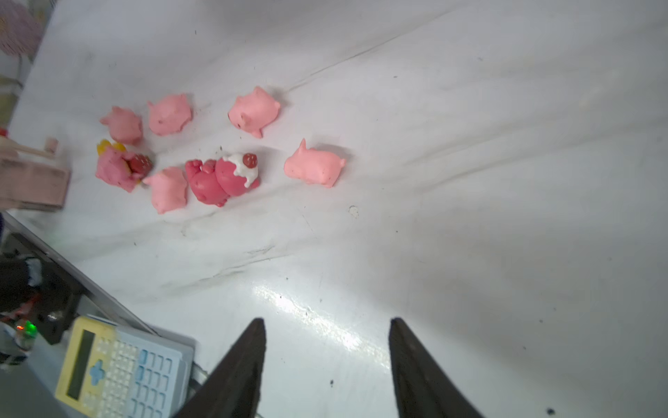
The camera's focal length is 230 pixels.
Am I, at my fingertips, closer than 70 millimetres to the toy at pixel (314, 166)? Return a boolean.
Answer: False
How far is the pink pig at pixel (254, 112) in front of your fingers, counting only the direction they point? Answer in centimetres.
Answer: About 16.0 centimetres, forward only.
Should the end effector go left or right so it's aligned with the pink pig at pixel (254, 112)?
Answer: The answer is left.
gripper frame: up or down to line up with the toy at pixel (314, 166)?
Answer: For pointing at the toy at pixel (314, 166), the required vertical shift in the gripper's frame is up.
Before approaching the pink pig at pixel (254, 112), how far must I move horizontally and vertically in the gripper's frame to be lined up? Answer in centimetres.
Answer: Move the gripper 6.1 centimetres to the left and 5.7 centimetres up.
